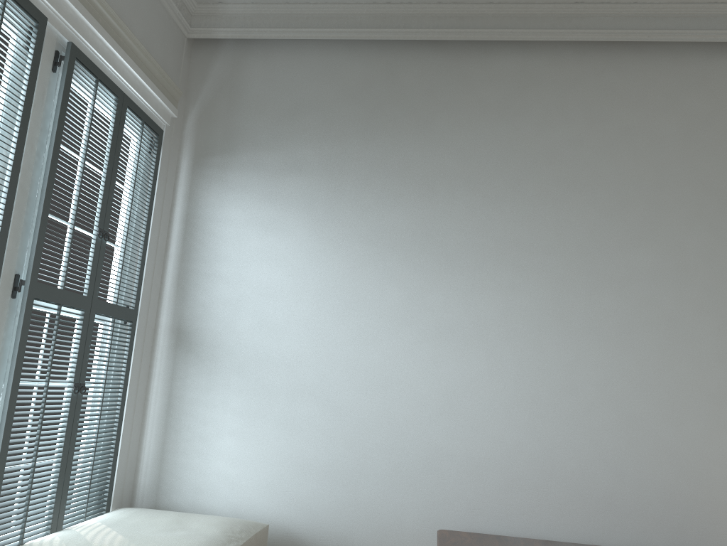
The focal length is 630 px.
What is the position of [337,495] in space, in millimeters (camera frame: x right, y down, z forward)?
(-128, 1101, 3114)

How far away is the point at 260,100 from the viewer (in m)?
3.57

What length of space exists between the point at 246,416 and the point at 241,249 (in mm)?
885

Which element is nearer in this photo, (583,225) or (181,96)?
(583,225)

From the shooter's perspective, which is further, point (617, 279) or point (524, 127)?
point (524, 127)

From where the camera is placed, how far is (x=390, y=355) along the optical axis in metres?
3.22

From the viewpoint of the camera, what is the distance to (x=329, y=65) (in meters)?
3.56

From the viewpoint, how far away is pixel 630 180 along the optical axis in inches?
128

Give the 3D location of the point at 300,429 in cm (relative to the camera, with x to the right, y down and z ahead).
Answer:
(-32, 79, 320)

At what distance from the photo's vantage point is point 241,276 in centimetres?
339

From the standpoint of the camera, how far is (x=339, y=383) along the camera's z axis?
10.6 feet

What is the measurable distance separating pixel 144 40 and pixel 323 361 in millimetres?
1837

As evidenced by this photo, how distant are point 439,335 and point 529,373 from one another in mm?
480

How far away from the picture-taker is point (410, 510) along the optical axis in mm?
3060

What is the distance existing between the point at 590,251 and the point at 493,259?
488 millimetres

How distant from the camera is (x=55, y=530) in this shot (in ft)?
8.41

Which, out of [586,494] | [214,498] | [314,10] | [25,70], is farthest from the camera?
[314,10]

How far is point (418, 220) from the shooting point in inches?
131

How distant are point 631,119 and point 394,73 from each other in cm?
129

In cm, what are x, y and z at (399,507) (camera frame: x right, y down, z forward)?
(17, 114, 307)

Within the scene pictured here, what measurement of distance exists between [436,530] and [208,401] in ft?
4.31

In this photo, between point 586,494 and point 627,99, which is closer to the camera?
point 586,494

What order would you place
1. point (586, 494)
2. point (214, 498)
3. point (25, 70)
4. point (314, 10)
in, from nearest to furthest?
point (25, 70) < point (586, 494) < point (214, 498) < point (314, 10)
